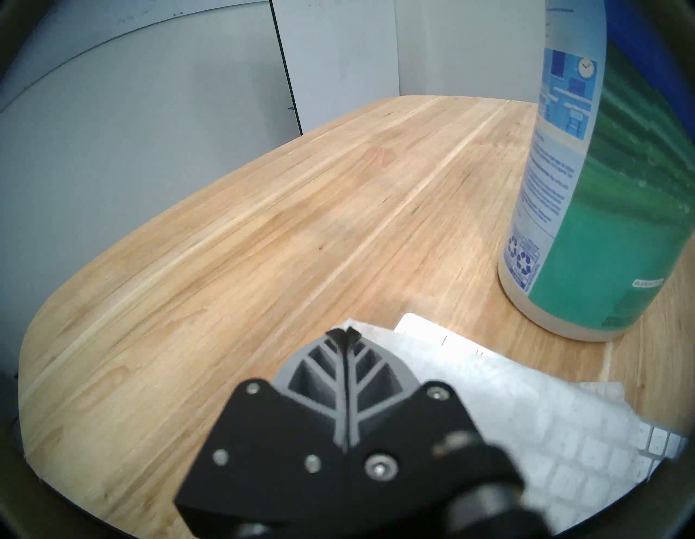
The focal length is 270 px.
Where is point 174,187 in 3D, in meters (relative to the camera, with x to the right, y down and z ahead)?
(-0.956, -0.428, 1.395)

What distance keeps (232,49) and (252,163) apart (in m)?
1.461

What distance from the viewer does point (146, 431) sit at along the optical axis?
140 millimetres

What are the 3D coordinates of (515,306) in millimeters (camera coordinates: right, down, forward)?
(117, 30, 170)

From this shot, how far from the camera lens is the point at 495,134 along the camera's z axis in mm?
394

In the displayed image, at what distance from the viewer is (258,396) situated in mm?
64

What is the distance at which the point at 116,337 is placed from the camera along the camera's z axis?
0.659 ft

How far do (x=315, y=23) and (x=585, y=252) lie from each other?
1.936 metres

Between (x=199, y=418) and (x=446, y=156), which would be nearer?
(x=199, y=418)

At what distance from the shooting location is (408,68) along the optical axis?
2.147 m

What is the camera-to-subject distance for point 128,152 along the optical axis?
3.791ft

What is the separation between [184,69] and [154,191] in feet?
2.216

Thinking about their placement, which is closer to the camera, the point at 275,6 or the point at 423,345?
the point at 423,345

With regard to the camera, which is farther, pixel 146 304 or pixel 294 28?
pixel 294 28

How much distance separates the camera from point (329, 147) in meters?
0.439

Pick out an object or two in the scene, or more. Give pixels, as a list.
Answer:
- wipe (450,375)

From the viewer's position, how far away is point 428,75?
2102 millimetres

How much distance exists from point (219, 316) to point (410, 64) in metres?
2.713
